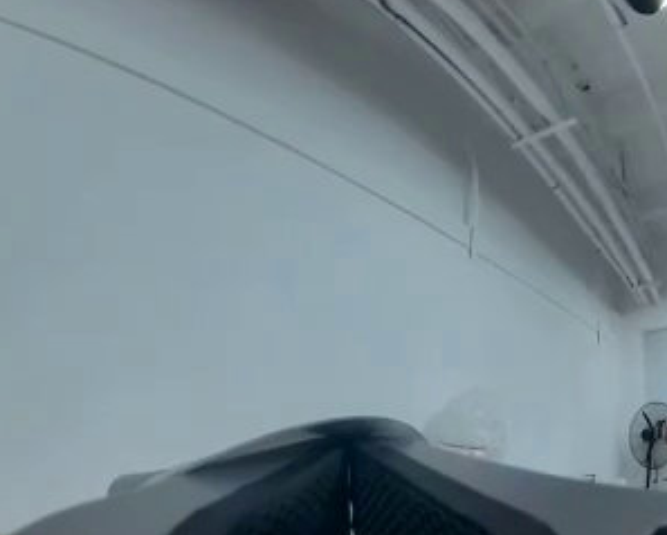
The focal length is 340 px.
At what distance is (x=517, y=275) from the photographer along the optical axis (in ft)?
6.79

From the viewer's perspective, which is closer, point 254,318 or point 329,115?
point 254,318

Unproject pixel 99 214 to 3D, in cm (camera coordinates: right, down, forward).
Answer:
(-65.5, -14.6, 83.9)

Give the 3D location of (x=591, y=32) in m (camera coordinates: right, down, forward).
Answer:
(1.901, -1.732, 1.821)

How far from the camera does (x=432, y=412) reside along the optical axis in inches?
54.23

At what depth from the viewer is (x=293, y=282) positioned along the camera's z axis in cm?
114.0

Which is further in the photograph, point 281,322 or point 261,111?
point 261,111

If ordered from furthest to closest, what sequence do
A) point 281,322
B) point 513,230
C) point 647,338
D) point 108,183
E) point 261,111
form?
point 647,338 → point 513,230 → point 261,111 → point 281,322 → point 108,183

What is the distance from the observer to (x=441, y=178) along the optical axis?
1790 millimetres

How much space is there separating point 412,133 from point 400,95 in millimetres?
254

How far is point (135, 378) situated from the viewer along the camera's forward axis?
2.661 feet

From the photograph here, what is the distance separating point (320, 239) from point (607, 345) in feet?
12.17

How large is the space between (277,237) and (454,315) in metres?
0.97

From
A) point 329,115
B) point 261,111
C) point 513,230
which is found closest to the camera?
point 261,111

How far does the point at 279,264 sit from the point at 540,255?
7.101ft

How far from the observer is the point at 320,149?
134.1 centimetres

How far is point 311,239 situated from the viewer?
1220 mm

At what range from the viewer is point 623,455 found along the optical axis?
293.3cm

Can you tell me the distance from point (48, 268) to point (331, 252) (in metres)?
0.90

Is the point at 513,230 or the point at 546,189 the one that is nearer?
the point at 513,230

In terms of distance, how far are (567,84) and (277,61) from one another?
2466 millimetres

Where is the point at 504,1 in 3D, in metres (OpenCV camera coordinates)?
(1.046, -1.640, 1.623)

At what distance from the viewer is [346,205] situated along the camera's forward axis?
1353mm
